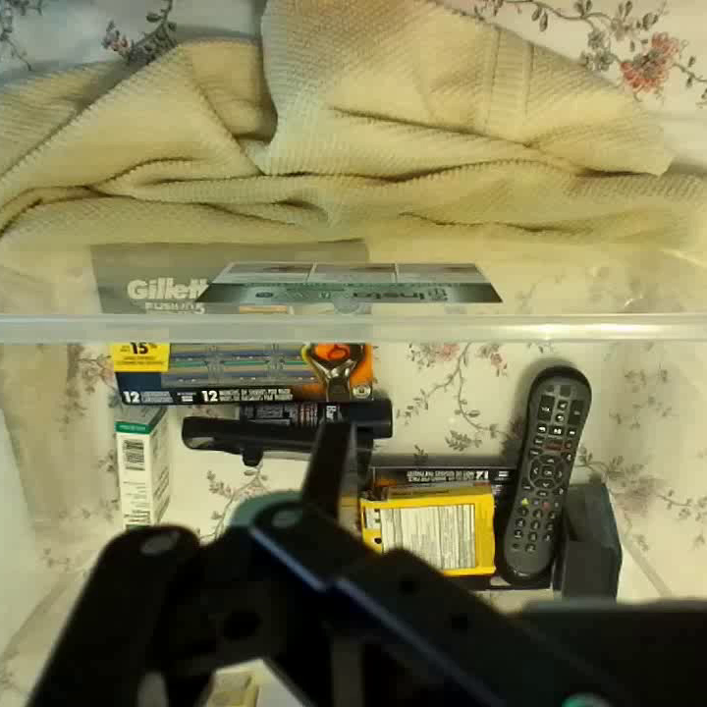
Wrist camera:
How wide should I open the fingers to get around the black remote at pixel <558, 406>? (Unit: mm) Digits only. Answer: 42
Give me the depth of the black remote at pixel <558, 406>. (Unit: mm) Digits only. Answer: 570
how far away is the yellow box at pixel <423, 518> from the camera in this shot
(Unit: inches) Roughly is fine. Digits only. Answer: 23
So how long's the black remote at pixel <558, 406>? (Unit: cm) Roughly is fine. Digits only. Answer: 18
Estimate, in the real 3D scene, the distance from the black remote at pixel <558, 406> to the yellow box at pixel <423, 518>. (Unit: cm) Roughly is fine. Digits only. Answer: 14
